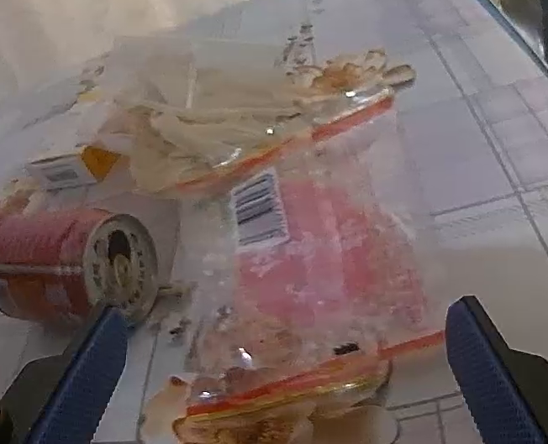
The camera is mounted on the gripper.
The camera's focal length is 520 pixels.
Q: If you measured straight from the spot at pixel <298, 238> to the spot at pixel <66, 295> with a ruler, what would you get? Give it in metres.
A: 0.120 metres
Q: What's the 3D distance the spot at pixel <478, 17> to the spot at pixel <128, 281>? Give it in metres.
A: 0.351 metres
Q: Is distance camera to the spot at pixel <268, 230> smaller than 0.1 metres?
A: no
